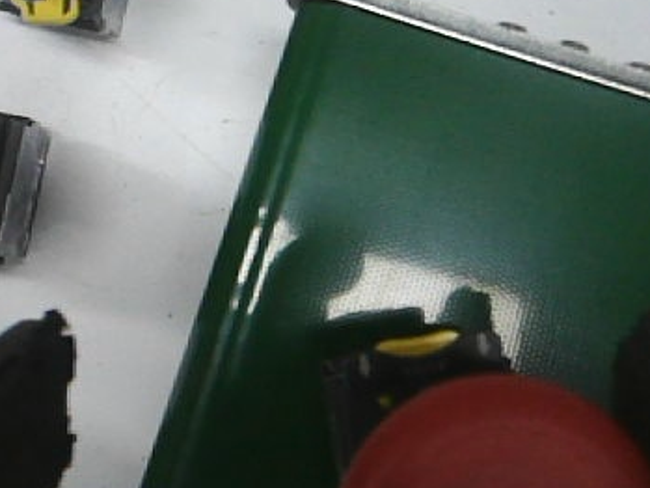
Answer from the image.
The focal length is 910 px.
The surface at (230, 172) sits 24.6 centimeters from the camera.
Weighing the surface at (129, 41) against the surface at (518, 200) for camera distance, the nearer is the surface at (518, 200).
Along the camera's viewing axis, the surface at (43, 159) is 24.0 centimeters out.
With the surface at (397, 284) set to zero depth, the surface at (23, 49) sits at 6.8 centimeters.
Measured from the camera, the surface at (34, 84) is 24.4 centimeters away.
